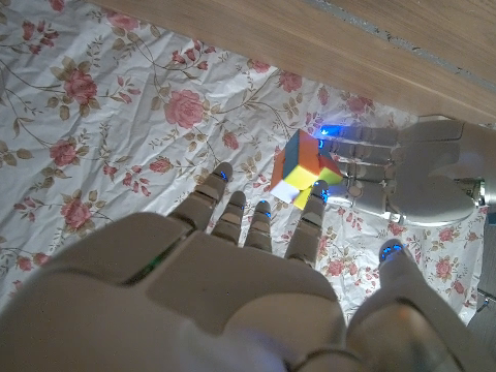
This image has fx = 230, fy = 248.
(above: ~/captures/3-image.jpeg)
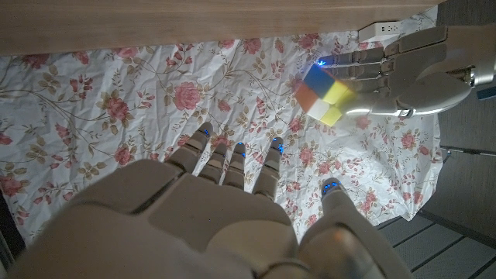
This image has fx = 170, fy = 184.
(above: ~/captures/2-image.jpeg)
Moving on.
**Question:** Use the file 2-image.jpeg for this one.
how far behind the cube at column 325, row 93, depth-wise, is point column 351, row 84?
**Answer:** Around 0.065m, I think.

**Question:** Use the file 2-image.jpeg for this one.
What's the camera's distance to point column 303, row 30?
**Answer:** Depth: 0.587m.

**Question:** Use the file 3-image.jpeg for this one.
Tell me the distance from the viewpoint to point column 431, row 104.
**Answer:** Maybe 0.575m.

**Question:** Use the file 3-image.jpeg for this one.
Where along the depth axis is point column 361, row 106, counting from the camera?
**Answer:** Around 0.635m.

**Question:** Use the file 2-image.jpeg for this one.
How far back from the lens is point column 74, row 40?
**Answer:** Roughly 0.390m.

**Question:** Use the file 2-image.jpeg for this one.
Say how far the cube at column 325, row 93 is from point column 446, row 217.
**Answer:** Around 2.216m, point to point.

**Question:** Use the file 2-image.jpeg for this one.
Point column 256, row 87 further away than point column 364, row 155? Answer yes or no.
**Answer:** no

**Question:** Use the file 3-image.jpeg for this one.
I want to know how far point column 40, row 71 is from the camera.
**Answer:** I'd estimate 0.510m.

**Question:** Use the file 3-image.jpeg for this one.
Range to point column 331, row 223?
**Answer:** The camera is 0.627m from point column 331, row 223.

